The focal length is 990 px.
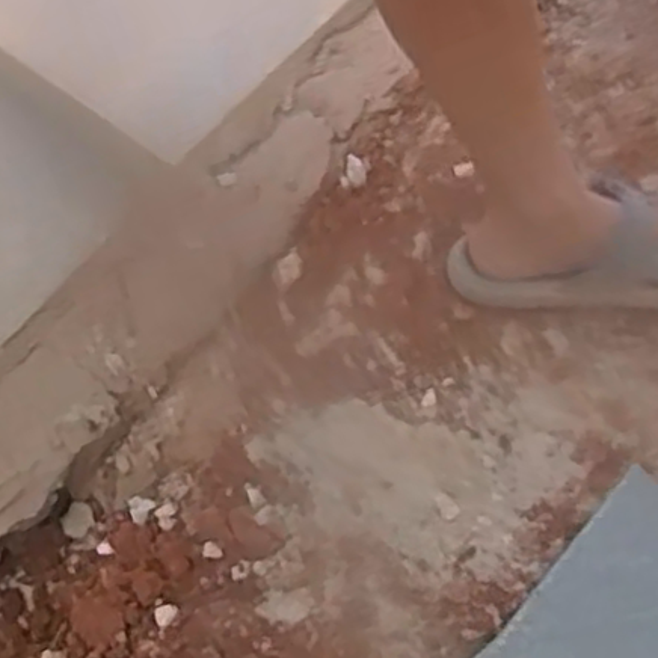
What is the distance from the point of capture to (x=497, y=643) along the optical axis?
0.704 m

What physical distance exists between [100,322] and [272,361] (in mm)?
149

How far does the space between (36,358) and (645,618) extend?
50.8cm

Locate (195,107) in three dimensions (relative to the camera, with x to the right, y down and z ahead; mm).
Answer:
(-141, -233, 1042)

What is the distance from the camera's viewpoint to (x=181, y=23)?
104.3 cm

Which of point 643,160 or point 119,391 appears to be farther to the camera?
point 643,160

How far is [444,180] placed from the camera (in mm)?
942

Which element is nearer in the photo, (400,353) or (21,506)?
(21,506)

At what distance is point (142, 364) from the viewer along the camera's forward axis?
81.7 cm

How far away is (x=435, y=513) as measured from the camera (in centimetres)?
78.1

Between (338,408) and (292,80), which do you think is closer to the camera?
(338,408)

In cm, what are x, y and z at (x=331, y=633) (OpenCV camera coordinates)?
(0.1, 23.0, 74.3)

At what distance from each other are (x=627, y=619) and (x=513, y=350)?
0.237 meters

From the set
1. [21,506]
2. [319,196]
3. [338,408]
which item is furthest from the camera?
[319,196]

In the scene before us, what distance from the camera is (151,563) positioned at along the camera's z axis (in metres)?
0.774

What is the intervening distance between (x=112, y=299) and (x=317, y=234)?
19.6 centimetres

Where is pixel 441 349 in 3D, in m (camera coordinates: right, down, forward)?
(0.095, 0.018, 0.850)

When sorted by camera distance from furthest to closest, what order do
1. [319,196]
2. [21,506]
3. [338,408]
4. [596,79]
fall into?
[596,79] → [319,196] → [338,408] → [21,506]

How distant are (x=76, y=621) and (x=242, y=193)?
400mm

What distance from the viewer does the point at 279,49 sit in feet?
3.440

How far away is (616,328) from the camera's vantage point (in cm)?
87.8

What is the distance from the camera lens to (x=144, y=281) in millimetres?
851

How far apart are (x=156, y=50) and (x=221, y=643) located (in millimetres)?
616
